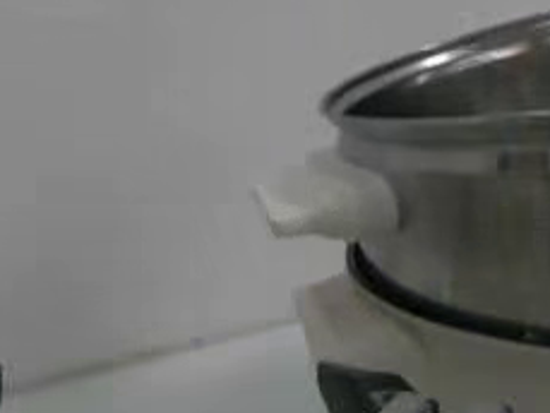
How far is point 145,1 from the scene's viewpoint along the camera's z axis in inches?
24.55

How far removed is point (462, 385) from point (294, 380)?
11.76 inches

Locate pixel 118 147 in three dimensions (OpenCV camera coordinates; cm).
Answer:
(-13.0, -4.9, 64.3)

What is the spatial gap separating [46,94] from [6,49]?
0.049m

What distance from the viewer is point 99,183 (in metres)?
0.645

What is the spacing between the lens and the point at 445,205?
27.7cm

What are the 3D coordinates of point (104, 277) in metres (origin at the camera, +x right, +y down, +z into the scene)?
(-0.146, 0.060, 0.661)

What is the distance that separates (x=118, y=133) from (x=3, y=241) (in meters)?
0.134

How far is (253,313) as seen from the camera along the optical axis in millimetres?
690

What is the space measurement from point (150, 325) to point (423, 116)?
1.100 ft

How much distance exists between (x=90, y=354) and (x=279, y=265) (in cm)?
18.0

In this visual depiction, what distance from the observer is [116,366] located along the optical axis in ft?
2.181

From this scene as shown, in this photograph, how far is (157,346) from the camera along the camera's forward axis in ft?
2.229

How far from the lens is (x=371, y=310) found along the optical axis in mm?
331

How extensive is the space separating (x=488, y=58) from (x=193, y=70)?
262 mm

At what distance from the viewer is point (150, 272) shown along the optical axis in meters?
0.667

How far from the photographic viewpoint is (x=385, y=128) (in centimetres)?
28.7

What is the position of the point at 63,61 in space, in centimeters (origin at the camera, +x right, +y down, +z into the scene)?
(-17.2, -11.8, 62.0)
